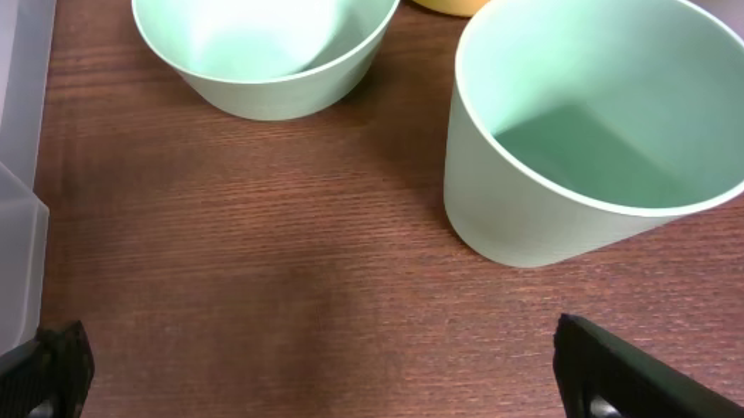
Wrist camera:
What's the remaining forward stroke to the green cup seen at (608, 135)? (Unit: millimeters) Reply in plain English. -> The gripper's remaining advance to be level with the green cup seen at (608, 135) is 86 mm.
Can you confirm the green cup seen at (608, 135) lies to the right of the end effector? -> yes
